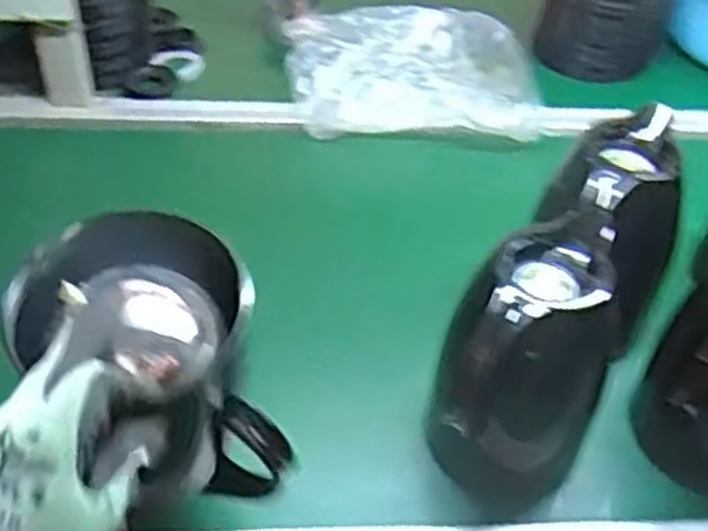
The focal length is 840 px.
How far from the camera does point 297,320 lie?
1046mm

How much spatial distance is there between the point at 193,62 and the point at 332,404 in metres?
0.46

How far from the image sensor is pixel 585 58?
3.499 feet

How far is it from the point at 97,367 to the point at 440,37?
30.49 inches

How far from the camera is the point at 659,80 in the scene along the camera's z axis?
3.584 ft

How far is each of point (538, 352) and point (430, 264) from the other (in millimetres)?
462

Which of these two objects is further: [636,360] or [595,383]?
[636,360]

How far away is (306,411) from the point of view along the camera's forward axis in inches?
41.99

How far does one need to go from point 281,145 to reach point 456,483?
0.45 metres

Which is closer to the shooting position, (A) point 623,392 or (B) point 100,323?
(B) point 100,323

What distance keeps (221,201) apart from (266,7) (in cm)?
32.7

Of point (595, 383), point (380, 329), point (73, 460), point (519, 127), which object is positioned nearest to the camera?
point (73, 460)

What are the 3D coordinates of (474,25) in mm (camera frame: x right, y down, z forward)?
(154, -307, 1067)

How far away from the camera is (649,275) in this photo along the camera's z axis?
2.271ft

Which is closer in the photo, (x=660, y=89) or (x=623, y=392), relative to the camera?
(x=623, y=392)

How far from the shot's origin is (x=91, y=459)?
385 mm

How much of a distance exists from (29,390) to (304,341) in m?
0.67

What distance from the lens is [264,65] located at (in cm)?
120.2

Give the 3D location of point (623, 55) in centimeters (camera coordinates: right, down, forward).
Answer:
(34.8, -27.2, 107.5)

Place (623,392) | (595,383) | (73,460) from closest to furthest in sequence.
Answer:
(73,460) < (595,383) < (623,392)

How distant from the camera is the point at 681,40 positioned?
106.9 cm

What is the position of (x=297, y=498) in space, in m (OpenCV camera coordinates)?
(-0.071, 0.297, 1.073)

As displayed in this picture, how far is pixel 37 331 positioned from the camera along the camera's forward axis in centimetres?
47.4
